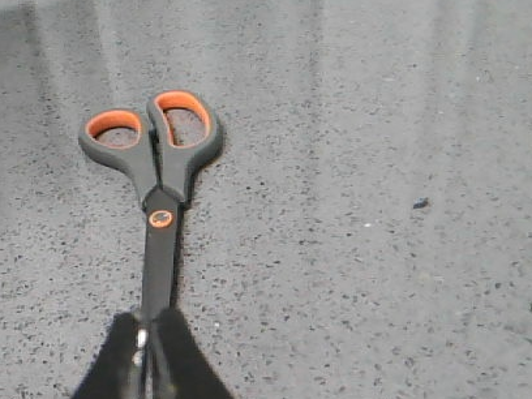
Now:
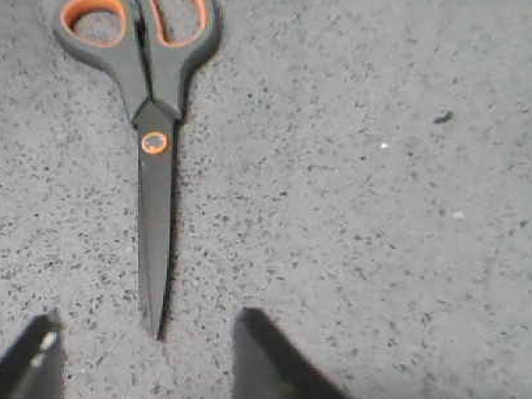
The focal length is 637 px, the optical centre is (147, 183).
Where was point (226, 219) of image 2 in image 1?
[223, 282]
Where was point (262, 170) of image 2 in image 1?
[258, 243]
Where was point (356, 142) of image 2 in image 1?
[343, 223]
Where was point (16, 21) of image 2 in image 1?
[47, 136]
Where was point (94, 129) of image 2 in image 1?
[108, 213]
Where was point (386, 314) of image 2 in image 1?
[372, 359]
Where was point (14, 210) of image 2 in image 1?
[32, 275]
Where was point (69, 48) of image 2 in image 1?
[91, 152]
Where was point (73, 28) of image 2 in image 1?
[96, 138]
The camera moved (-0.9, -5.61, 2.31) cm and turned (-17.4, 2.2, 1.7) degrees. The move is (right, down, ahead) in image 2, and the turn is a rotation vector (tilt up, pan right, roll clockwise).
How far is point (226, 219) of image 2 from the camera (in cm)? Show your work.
Match in image 1: (223, 282)
Lens distortion: small
Corrected for the turn = (223, 282) rotated by (17.4, -2.2, -1.7) degrees = (198, 85)
Disparity in y = 85 − 219 = -134 px
Pixels from centre = 85 − 183 = -98 px
Depth = (focal length × move down − pixels from centre × move ahead) / disparity = (637 × (-5.61) − (-98) × 2.31) / (-134) = (-3573.57 − (-226.38)) / (-134) = -3347.19 / (-134) = 25.0 cm
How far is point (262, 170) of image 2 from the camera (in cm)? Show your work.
Match in image 1: (258, 243)
Lens distortion: small
Corrected for the turn = (258, 243) rotated by (17.4, -2.2, -1.7) degrees = (233, 45)
Disparity in y = 45 − 170 = -125 px
Pixels from centre = 45 − 183 = -138 px
Depth = (focal length × move down − pixels from centre × move ahead) / disparity = (637 × (-5.61) − (-138) × 2.31) / (-125) = (-3573.57 − (-318.78)) / (-125) = -3254.79 / (-125) = 26.0 cm
